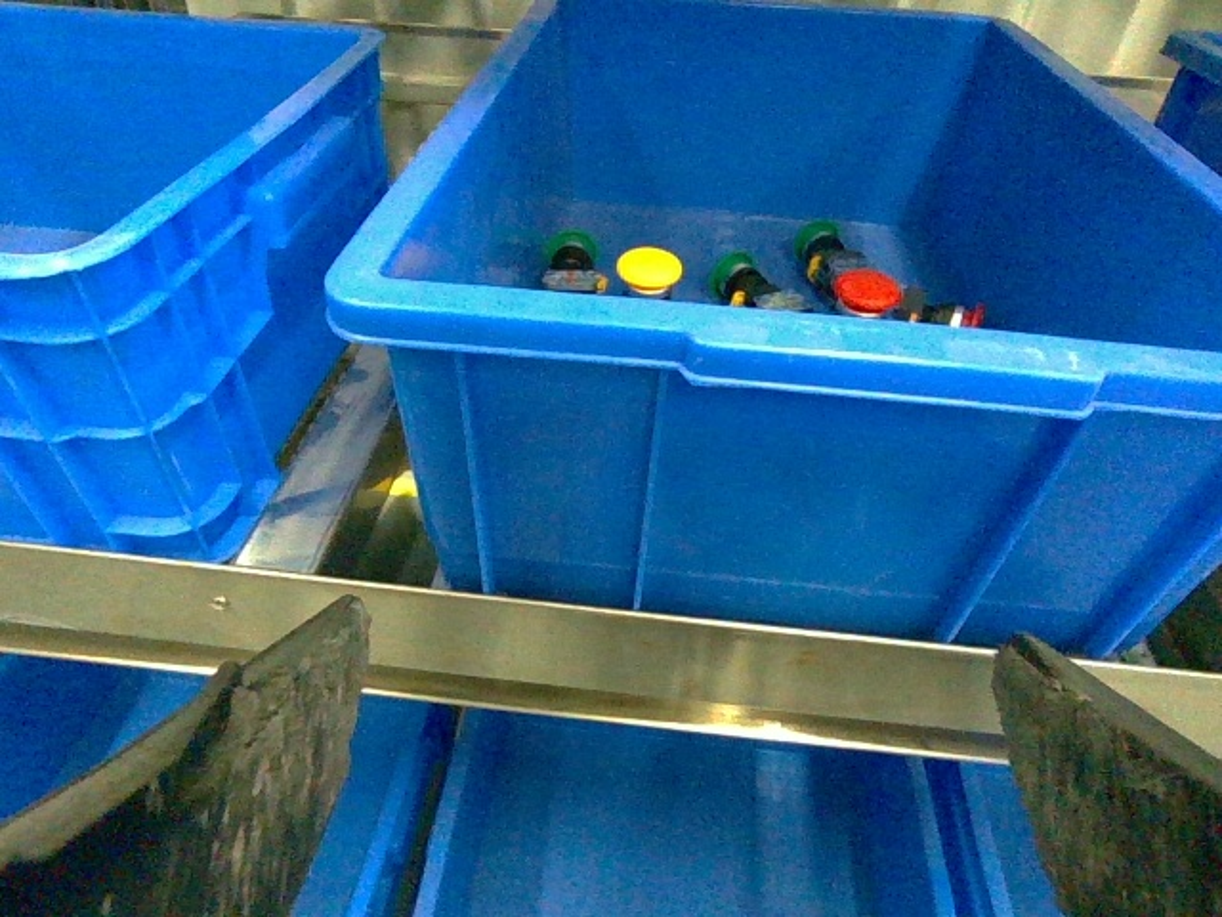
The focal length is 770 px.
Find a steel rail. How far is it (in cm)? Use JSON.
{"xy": [631, 660], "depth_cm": 31.6}
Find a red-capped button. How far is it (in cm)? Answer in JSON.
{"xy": [867, 291], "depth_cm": 53.0}
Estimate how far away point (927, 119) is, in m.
0.61
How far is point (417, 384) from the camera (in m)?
0.26
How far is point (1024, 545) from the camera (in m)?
0.29
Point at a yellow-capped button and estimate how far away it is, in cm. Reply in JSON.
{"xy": [646, 268], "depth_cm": 52.6}
